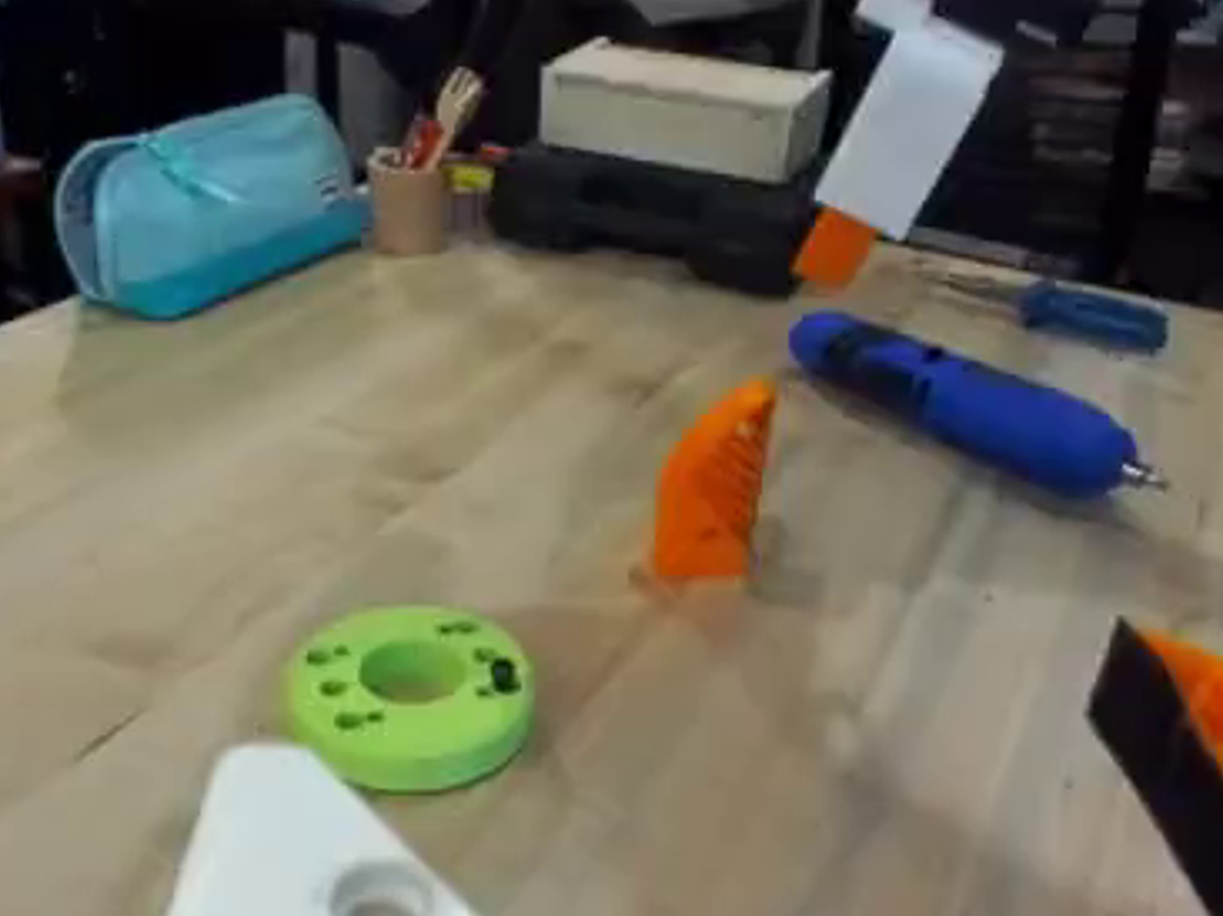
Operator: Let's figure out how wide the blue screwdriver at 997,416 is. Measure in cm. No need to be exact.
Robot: roughly 4 cm
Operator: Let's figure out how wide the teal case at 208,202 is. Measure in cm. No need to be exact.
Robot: roughly 10 cm
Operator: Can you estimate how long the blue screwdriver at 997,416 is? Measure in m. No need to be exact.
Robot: roughly 0.22 m
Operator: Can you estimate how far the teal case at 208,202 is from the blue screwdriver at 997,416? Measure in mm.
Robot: roughly 474 mm
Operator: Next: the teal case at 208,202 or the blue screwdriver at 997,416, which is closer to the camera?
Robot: the blue screwdriver
